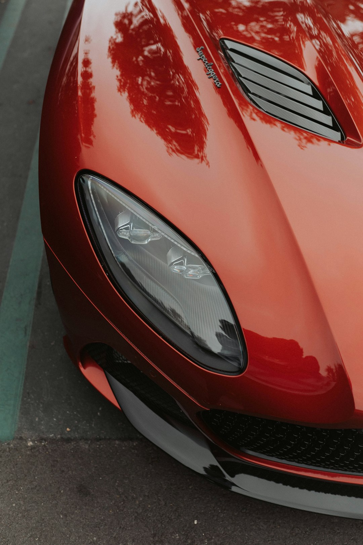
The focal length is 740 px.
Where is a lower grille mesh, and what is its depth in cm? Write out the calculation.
Location: (135, 381)
Opposite edges: (88, 345), (190, 423)
Size in pixels = √((190 − 88)² + (423 − 345)²) = 128 px
True size ≈ 29.6 cm
Depth = focal length × true size ÷ size in pixels = 740 × 29.6 ÷ 128 = 171.1 cm
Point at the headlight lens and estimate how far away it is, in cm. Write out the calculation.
Location: (163, 277)
Opposite edges: (81, 176), (240, 370)
Size in pixels = √((240 − 81)² + (370 − 176)²) = 251 px
True size ≈ 52.9 cm
Depth = focal length × true size ÷ size in pixels = 740 × 52.9 ÷ 251 = 156.0 cm
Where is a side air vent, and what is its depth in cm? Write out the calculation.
Location: (281, 90)
Opposite edges: (219, 43), (344, 139)
Size in pixels = √((344 − 219)² + (139 − 43)²) = 158 px
True size ≈ 37.1 cm
Depth = focal length × true size ÷ size in pixels = 740 × 37.1 ÷ 158 = 173.8 cm
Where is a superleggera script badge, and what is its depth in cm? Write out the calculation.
Location: (208, 67)
Opposite edges: (197, 47), (218, 87)
Size in pixels = √((218 − 197)² + (87 − 47)²) = 45 px
True size ≈ 10.6 cm
Depth = focal length × true size ÷ size in pixels = 740 × 10.6 ÷ 45 = 174.3 cm
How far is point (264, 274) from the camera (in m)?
1.52
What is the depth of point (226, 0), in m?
1.90
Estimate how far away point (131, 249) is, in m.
1.59
